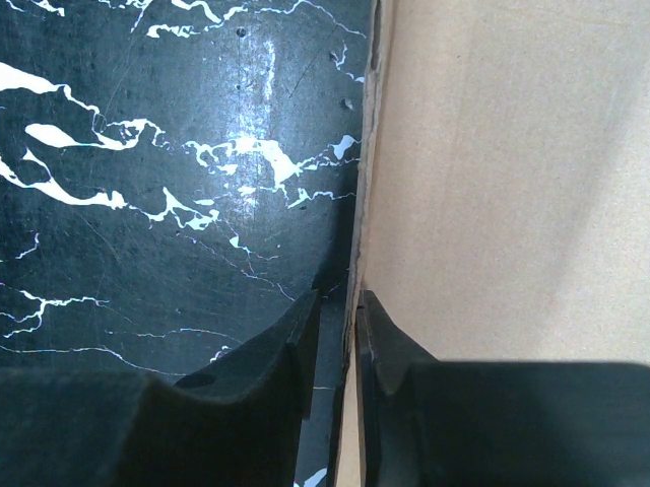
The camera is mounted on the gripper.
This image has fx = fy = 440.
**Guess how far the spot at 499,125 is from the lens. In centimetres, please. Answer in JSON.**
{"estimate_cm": 12.8}

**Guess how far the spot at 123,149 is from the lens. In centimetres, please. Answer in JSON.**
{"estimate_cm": 14.4}

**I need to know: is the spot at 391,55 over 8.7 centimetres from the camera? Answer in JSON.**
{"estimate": true}

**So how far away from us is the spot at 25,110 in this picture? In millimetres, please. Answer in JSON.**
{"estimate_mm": 143}

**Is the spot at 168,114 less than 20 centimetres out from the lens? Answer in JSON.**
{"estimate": true}

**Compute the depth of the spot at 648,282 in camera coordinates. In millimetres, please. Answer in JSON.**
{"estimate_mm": 139}

